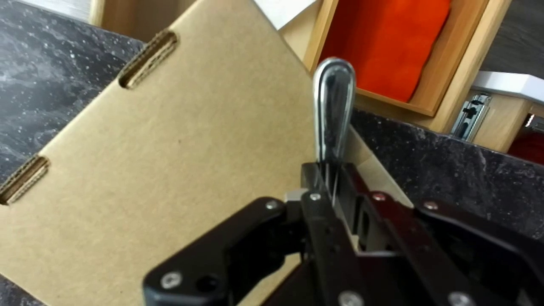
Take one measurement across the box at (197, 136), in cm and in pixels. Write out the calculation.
True span ≈ 20.7 cm
Opposite edges: (21, 286), (294, 55)
Span in the image = sqrt((294 - 21)^2 + (286 - 55)^2) = 358 px
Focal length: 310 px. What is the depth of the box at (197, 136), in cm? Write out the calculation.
Distance = focal length * true span / span in the image = 310 * 20.7 / 358 = 17.9 cm
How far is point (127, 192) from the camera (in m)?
0.17
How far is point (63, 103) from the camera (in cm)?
23.6
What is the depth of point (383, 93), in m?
0.39
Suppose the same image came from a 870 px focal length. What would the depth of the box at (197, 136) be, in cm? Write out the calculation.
Distance = focal length * true span / span in the image = 870 * 20.7 / 358 = 50.3 cm
